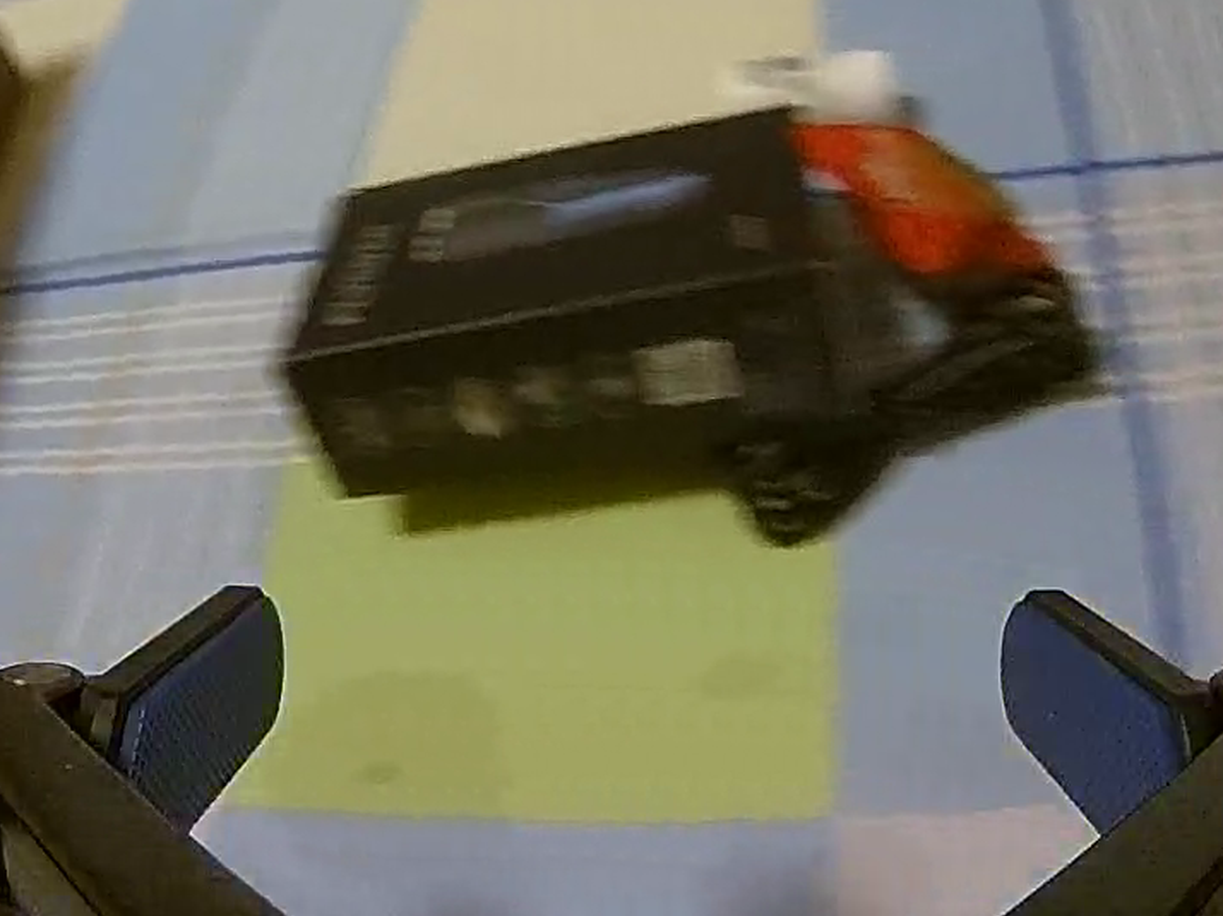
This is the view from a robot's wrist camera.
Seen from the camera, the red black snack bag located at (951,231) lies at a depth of 29.5 cm.
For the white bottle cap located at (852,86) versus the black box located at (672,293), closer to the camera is the black box.
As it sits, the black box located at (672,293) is 6.0 cm tall.
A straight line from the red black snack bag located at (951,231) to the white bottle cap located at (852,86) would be 7.2 cm long.
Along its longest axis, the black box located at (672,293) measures 13.5 cm.
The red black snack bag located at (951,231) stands 4.4 cm high.
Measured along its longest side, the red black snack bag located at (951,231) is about 5.8 cm.
